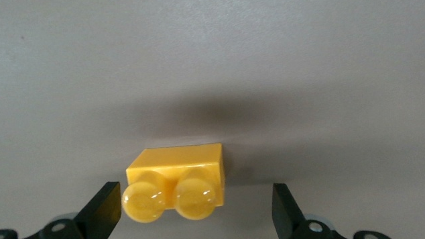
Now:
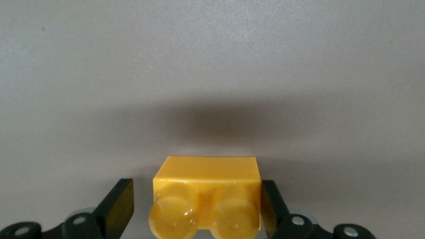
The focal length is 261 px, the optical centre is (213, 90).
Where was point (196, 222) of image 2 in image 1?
[163, 203]
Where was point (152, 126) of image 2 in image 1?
[127, 123]
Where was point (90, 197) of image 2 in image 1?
[78, 189]
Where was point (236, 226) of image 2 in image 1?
[196, 203]
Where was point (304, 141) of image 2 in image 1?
[263, 127]
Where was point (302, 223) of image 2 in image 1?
on the gripper
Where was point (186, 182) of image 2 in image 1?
[154, 169]
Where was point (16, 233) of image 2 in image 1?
on the gripper
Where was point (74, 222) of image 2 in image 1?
on the gripper
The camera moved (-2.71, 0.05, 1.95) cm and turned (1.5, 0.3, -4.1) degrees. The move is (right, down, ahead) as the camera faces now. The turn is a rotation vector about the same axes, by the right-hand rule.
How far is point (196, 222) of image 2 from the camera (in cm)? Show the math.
Match in image 1: (163, 203)
Lens distortion: small
Without the rotation = (163, 203) rotated by (-1.5, -0.3, 4.1) degrees = (153, 207)
Parallax in x = 153 - 196 = -43 px
Pixels from centre = 153 - 213 = -60 px
Depth = (focal length * move right - pixels from centre * move ahead) / parallax = (261 * (-2.71) - (-60) * 1.95) / (-43) = (-707.31 - (-117)) / (-43) = -590.31 / (-43) = 13.7 cm
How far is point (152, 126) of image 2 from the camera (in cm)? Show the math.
Match in image 1: (127, 123)
Lens distortion: small
Without the rotation = (127, 123) rotated by (-1.5, -0.3, 4.1) degrees = (123, 124)
Parallax in x = 123 - 152 = -29 px
Pixels from centre = 123 - 213 = -90 px
Depth = (focal length * move right - pixels from centre * move ahead) / parallax = (261 * (-2.71) - (-90) * 1.95) / (-29) = (-707.31 - (-175.5)) / (-29) = -531.81 / (-29) = 18.3 cm
